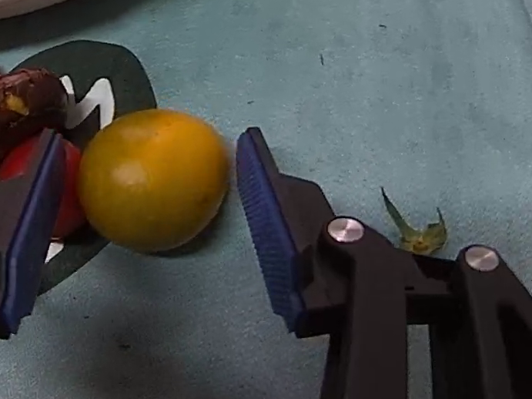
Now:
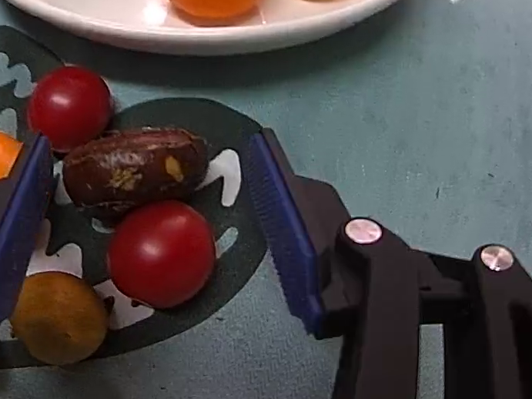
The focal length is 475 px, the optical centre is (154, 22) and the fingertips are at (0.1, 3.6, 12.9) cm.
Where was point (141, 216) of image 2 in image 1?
[8, 155]
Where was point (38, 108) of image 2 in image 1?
out of view
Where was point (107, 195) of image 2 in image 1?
out of view
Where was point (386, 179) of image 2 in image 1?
[264, 61]
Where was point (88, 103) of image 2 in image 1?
out of view
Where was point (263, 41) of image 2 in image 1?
out of view
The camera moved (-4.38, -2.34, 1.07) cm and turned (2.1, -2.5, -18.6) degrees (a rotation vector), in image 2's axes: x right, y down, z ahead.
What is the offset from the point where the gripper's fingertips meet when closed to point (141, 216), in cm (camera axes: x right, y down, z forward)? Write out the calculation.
Same point in image 1: (8, 155)
Lens distortion: too large to triangulate
Estimated depth ≈ 12.0 cm
Right of the camera ≈ -0.3 cm
Down from the camera ≈ 5.2 cm
From the fingertips = (right, down, depth) − fingertips = (-0.3, 5.2, 12.0) − (0.1, 3.6, 12.9) = (-0.4, 1.6, -0.9) cm
If I closed now, would that point be between the fingertips? maybe
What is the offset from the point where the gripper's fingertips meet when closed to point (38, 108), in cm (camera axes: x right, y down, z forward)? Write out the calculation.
Same point in image 1: out of view, so can't triangulate
Estimated depth ≈ 15.6 cm
Right of the camera = (x − centre x) × depth ÷ focal length = (38 − 154) × 15.6 ÷ 475 = -3.8 cm
Down from the camera = (y − centre y) × depth ÷ focal length = (108 − 22) × 15.6 ÷ 475 = 2.8 cm
From the fingertips = (right, down, depth) − fingertips = (-3.8, 2.8, 15.6) − (0.1, 3.6, 12.9) = (-3.9, -0.8, 2.7) cm
If I closed now, would that point be between the fingertips? no
